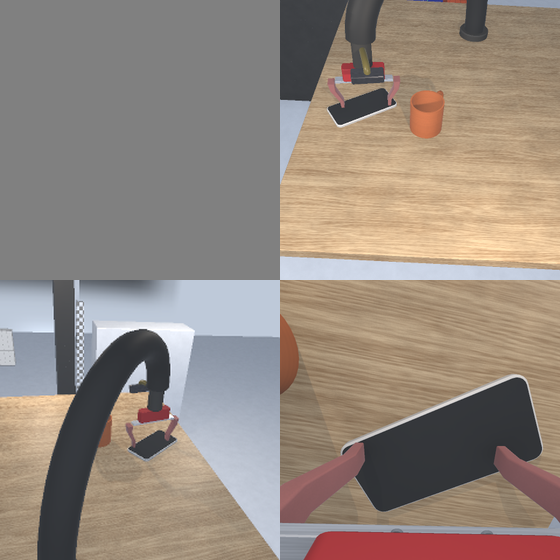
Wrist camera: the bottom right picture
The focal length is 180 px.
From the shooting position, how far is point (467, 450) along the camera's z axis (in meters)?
0.153

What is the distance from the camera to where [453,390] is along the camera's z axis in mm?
145

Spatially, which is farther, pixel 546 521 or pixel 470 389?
pixel 546 521

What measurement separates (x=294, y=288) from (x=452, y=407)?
135 millimetres

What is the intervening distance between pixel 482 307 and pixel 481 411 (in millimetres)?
73

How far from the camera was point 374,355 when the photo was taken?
0.136 metres

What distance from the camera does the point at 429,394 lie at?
0.479 feet

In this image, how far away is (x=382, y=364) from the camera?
13.8cm

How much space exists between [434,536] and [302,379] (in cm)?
14.3

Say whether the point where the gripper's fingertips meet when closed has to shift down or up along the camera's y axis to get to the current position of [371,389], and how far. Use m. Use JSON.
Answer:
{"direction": "up", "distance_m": 0.051}

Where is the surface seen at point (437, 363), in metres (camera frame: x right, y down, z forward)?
(0.013, -0.042, 0.139)

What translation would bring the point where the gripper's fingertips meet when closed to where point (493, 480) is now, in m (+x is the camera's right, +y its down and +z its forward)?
(0.061, 0.030, 0.025)

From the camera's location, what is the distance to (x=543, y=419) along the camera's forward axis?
15.3 cm

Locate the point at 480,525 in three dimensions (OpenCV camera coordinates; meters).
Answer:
(0.063, 0.110, 0.190)

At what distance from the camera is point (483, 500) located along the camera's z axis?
0.180 m

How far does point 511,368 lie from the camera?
0.140 meters

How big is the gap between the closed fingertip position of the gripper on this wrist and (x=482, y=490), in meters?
0.072

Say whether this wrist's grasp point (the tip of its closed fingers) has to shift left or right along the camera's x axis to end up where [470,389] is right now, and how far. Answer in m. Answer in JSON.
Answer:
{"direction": "right", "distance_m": 0.032}

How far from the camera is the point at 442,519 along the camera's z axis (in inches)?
7.37

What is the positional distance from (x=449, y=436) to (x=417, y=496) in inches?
2.57

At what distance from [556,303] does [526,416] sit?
80mm

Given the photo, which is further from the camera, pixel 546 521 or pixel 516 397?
pixel 546 521

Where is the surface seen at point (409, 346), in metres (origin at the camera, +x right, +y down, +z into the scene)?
(-0.008, -0.054, 0.134)

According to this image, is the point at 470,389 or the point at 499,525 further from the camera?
the point at 499,525

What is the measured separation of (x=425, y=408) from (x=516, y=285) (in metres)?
0.104
